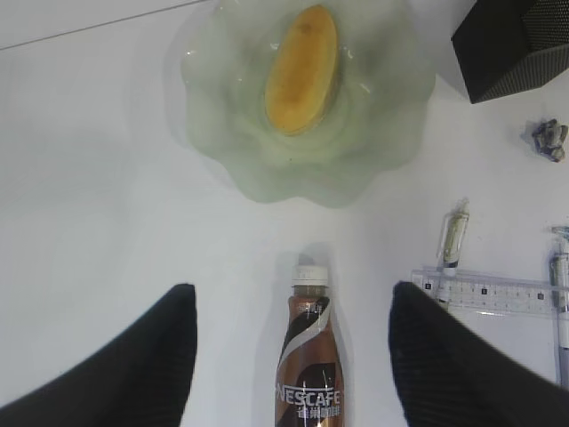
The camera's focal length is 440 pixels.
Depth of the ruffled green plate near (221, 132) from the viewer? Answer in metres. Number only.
0.400
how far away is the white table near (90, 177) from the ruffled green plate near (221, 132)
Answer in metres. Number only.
0.142
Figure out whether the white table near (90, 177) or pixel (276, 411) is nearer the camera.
pixel (276, 411)
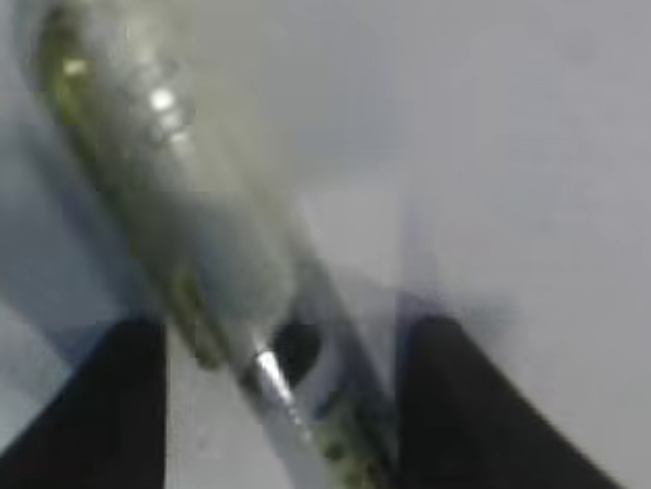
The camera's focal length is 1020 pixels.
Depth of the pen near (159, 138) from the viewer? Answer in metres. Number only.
0.095
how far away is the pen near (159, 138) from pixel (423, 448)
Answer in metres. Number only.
0.042
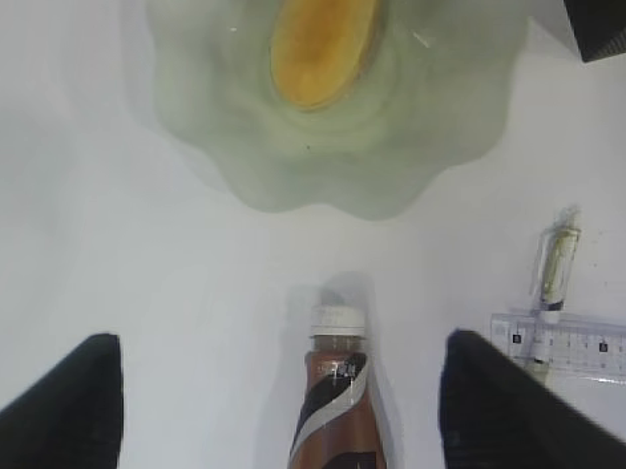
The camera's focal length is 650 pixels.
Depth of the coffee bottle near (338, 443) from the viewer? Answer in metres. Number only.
0.360
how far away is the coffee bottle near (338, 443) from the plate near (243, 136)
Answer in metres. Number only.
0.189
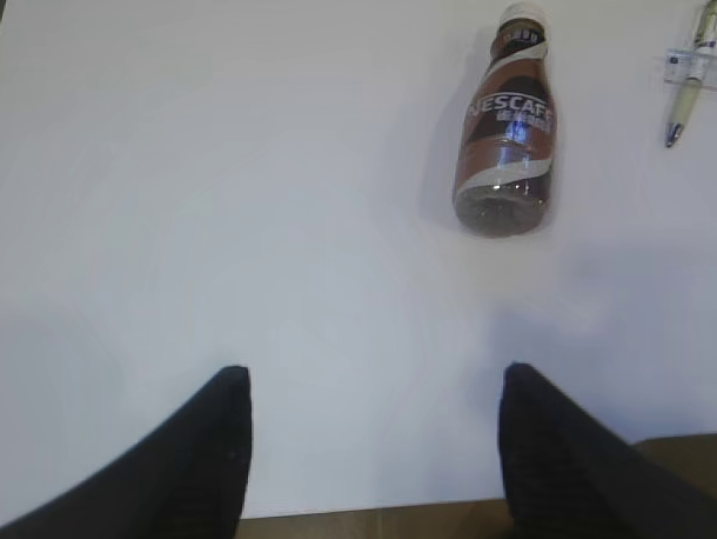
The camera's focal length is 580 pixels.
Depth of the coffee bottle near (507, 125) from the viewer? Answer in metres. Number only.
0.339
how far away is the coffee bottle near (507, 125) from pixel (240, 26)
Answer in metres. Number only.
0.247
